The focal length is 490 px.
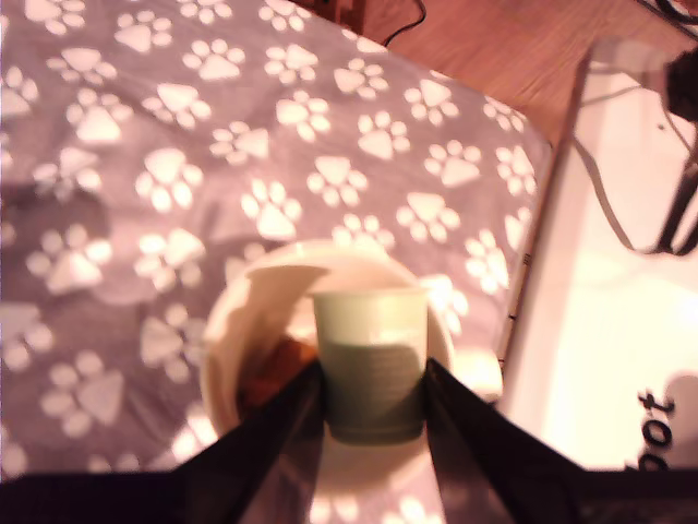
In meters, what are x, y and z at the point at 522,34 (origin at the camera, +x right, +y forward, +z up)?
(0.516, 1.501, 0.704)

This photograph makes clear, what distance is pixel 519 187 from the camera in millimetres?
299

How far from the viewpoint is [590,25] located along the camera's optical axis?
158.0 centimetres

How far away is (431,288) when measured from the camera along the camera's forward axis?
25.4cm

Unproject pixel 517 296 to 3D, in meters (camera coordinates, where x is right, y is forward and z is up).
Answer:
(0.091, 0.273, -0.017)

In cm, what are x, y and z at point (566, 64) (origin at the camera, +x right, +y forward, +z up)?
(64.1, 148.4, 60.5)

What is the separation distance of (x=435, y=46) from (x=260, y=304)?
1.413m

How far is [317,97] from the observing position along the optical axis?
11.49 inches

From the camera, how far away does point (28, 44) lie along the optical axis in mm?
269

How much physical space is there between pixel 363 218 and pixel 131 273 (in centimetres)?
11.9

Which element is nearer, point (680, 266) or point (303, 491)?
point (303, 491)

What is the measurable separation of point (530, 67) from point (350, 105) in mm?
1358

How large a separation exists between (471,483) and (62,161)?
0.813ft

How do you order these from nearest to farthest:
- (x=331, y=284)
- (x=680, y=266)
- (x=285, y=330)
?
(x=331, y=284) < (x=285, y=330) < (x=680, y=266)

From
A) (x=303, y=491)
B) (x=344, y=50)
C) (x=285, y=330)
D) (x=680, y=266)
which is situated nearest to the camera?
(x=303, y=491)

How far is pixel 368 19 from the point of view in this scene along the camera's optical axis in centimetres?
140.3

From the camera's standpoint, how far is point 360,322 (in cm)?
11.0

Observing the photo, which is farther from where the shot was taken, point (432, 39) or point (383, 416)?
point (432, 39)

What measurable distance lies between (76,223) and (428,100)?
8.23 inches

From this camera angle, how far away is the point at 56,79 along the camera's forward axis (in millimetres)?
263

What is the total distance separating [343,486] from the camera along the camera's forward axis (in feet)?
0.461

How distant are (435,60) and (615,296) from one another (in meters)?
1.273

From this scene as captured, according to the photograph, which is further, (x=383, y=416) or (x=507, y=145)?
(x=507, y=145)
